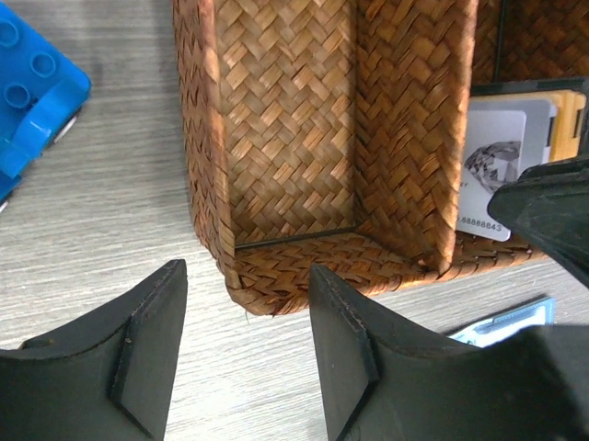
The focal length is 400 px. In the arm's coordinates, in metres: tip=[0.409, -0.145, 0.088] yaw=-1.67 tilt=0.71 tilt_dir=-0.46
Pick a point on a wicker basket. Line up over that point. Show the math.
Wicker basket: at (325, 82)
Spot straight below the gripper: (208, 229)
Error right in the image ≈ 0.063 m
Error up in the image ≈ 0.078 m
Image right, in the arm's axes = (cos(yaw), sin(yaw)) = (cos(-1.67), sin(-1.67)) = (-0.099, -0.995)
Image up, in the arm's axes = (-sin(yaw), cos(yaw)) = (0.995, -0.099)
Move = error right · image right + error up · image up = 0.063 · (-0.099, -0.995) + 0.078 · (0.995, -0.099) = (0.071, -0.070) m
Target = tip + move = (0.409, -0.145) + (0.071, -0.070) = (0.480, -0.215) m
Distance to move = √(0.071² + (-0.070)²) = 0.100 m
Already lined up (within 0.02 m)? 0.100 ≥ 0.02, so no
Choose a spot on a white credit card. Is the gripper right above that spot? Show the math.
White credit card: at (509, 124)
Spot straight below the gripper: (208, 229)
Error right in the image ≈ 0.130 m
Error up in the image ≈ 0.056 m
Image right, in the arm's axes = (cos(yaw), sin(yaw)) = (cos(-1.67), sin(-1.67)) = (-0.099, -0.995)
Image up, in the arm's axes = (-sin(yaw), cos(yaw)) = (0.995, -0.099)
Move = error right · image right + error up · image up = 0.130 · (-0.099, -0.995) + 0.056 · (0.995, -0.099) = (0.043, -0.135) m
Target = tip + move = (0.409, -0.145) + (0.043, -0.135) = (0.452, -0.280) m
Distance to move = √(0.043² + (-0.135)²) = 0.142 m
Lined up (within 0.02 m)? 0.142 ≥ 0.02, so no
